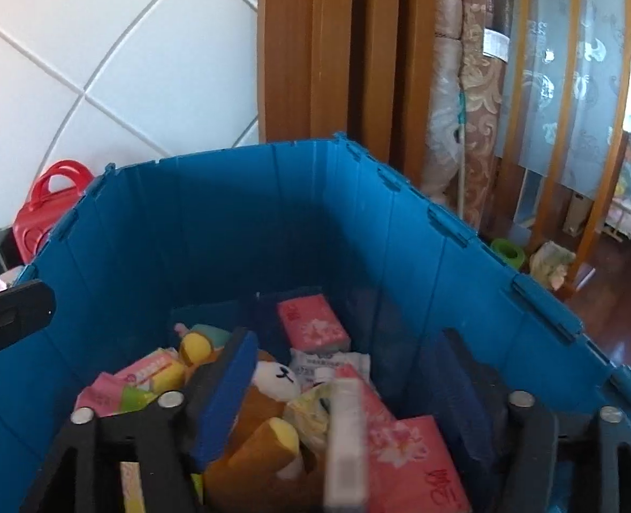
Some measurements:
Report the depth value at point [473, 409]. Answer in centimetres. 7.3 centimetres.
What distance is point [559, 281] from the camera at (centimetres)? 94.5 centimetres.
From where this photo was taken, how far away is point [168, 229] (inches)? 21.0 inches.
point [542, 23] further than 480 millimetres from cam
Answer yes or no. Yes.
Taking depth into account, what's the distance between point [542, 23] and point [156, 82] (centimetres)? 127.4 centimetres.
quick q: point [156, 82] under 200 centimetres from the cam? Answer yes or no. Yes.
